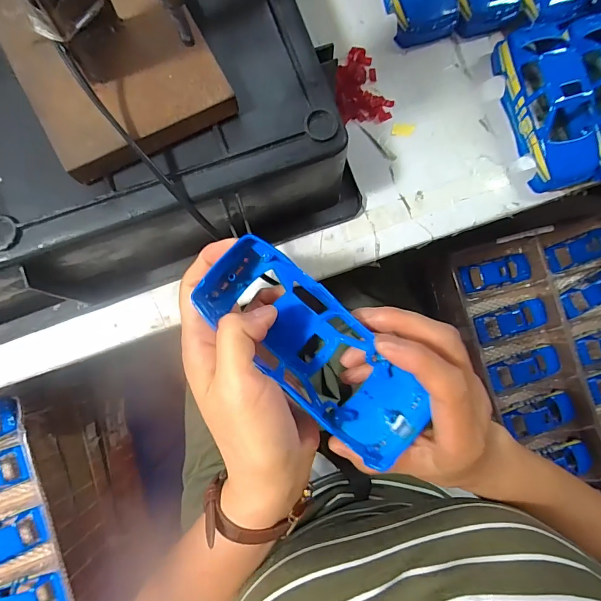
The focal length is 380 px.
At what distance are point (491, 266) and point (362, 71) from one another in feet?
1.384

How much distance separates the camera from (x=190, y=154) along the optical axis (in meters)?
0.227

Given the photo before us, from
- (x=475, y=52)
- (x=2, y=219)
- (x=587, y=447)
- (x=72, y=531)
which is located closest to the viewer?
(x=2, y=219)

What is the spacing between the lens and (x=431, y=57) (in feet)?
1.106

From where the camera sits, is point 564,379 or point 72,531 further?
point 564,379

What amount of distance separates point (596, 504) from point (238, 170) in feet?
1.199

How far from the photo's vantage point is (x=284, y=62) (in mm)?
235

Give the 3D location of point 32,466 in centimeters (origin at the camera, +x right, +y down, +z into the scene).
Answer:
(-33.2, 20.6, 46.6)

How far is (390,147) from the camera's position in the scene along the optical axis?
327 millimetres

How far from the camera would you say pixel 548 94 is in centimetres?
30.2

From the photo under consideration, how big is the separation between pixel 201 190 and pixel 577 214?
0.674 metres

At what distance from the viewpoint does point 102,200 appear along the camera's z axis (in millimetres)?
217

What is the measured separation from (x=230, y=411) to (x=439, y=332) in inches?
4.26

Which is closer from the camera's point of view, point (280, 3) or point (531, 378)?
point (280, 3)

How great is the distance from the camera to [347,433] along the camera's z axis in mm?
208

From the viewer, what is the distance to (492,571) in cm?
20.0

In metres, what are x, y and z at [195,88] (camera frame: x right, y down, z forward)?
(-0.058, -0.117, 0.214)

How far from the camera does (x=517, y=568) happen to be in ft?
0.662

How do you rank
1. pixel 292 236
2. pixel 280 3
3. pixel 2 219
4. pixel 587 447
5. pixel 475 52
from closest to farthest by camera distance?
pixel 2 219, pixel 280 3, pixel 292 236, pixel 475 52, pixel 587 447

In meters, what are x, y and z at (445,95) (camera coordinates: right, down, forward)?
(0.125, -0.176, 0.334)

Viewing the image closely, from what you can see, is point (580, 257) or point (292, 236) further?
point (580, 257)

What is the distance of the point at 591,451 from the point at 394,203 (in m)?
0.587

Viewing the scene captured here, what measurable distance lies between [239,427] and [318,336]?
7.6 centimetres
